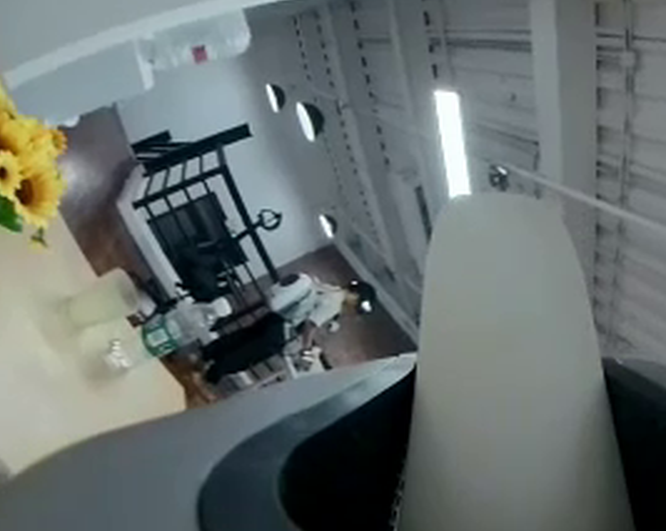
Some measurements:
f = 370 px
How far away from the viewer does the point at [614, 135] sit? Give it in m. That's 1.67 metres.
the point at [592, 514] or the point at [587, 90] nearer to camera The point at [592, 514] is in front.
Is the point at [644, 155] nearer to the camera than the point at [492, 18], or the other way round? Should be the point at [644, 155].
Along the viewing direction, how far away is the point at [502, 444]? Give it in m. Roughly 0.08 metres from the viewpoint.
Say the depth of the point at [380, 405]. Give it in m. Somewhere near 0.09 metres.
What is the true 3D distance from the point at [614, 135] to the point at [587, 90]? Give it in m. About 0.34 metres.
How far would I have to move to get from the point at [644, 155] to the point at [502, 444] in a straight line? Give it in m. They're about 2.29 metres apart.
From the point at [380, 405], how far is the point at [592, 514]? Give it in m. About 0.05 metres, straight-line.
